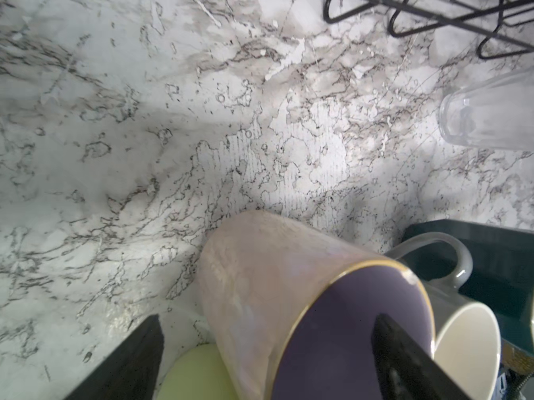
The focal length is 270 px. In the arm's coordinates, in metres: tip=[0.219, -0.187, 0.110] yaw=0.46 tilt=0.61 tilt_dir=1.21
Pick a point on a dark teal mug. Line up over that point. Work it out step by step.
Dark teal mug: pixel (528, 276)
Spot straight below the gripper: (262, 328)
Gap right in the image ≈ 0.192 m
Gap up in the image ≈ -0.017 m (measured in the arm's xy plane; from this camera angle, the point appears above the landing spot)
Image right, in the arm's axes = (cos(yaw), sin(yaw)) = (cos(0.46), sin(0.46)) = (0.896, 0.444)
Image up, in the arm's axes = (-sin(yaw), cos(yaw)) = (-0.444, 0.896)
Move = gap right * image right + gap up * image up = 0.192 * (0.896, 0.444) + (-0.017) * (-0.444, 0.896) = (0.180, 0.070) m
Target = tip + move = (0.219, -0.187) + (0.180, 0.070) = (0.399, -0.117) m
Length of the move = sqrt(0.180^2 + 0.070^2) = 0.193 m
Lined up before the move (within 0.02 m)? 0.193 >= 0.02, so no
